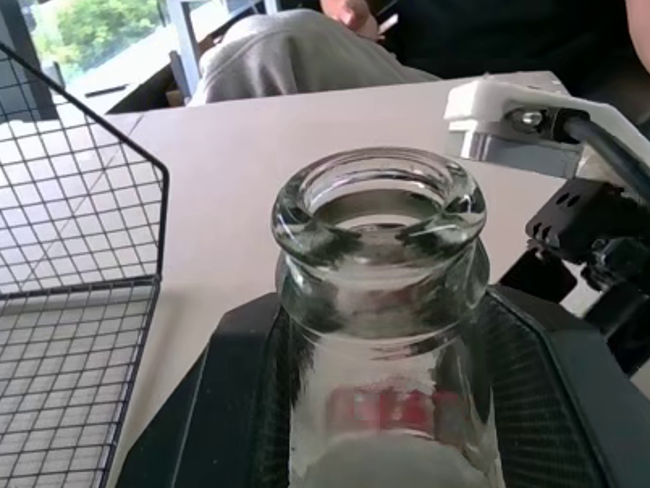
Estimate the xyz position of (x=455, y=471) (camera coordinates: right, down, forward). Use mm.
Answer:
(19, 33, 90)

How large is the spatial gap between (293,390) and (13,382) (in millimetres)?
272

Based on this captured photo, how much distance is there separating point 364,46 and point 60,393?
58.2cm

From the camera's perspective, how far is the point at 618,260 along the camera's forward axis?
0.192 metres

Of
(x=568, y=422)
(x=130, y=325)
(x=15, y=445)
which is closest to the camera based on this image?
(x=568, y=422)

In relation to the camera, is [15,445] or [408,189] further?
[15,445]

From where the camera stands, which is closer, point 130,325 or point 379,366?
point 379,366

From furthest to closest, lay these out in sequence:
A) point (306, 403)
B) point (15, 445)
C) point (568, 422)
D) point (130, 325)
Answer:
1. point (130, 325)
2. point (15, 445)
3. point (306, 403)
4. point (568, 422)

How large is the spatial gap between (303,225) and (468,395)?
3.3 cm

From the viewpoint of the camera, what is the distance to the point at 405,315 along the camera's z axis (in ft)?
0.258

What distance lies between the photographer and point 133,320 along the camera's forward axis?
13.41 inches

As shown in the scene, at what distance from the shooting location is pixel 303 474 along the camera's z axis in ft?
0.304

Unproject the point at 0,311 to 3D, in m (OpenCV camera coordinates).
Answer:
(-0.185, 0.038, 0.363)

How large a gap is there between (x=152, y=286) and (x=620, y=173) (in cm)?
25.8

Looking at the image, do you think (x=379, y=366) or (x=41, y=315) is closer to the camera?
(x=379, y=366)

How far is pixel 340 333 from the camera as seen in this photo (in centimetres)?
8.2

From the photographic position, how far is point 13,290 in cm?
37.6

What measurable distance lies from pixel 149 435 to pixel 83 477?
8.67 inches

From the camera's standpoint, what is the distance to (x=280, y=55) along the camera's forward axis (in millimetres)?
697

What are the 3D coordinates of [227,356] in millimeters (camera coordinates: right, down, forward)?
(-12, 14, 80)

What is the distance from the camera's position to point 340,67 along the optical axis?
0.732 m

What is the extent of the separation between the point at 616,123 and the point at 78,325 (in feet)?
0.915

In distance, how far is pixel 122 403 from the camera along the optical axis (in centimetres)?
28.9
